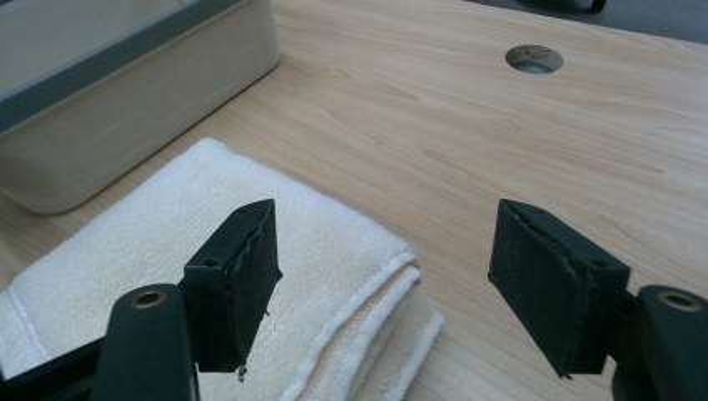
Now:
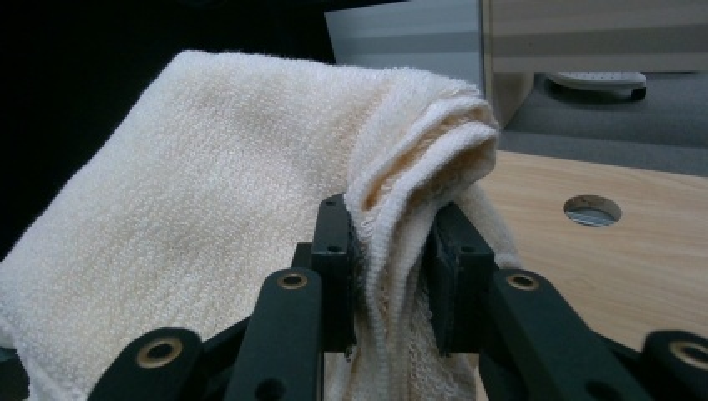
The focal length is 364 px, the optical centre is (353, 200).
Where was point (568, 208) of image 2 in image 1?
[510, 57]
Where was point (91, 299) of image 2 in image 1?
out of view
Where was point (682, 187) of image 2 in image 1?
[628, 43]
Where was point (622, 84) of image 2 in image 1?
out of view
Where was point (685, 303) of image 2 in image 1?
[605, 143]
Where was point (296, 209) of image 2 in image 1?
out of view
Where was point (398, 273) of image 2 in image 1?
out of view
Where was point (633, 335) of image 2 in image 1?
[549, 169]
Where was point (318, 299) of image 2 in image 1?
on the gripper
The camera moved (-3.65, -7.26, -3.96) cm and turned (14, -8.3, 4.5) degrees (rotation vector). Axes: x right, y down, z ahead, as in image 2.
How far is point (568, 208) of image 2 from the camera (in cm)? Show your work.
Match in image 1: (510, 57)
Lens distortion: small
Without the rotation = (510, 57) rotated by (-14, 8.3, -4.5) degrees = (555, 132)
Shift in y = 132 − 208 = -76 px
Pixels from centre = 132 − 200 = -68 px
Depth = (focal length × move down − pixels from centre × move ahead) / shift = (364 × (-7.26) − (-68) × (-3.96)) / (-76) = (-2642.64 − 269.28) / (-76) = -2911.92 / (-76) = 38.3 cm
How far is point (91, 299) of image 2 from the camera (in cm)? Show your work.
Match in image 1: out of view, so can't triangulate
Depth by eye ≈ 10.5 cm
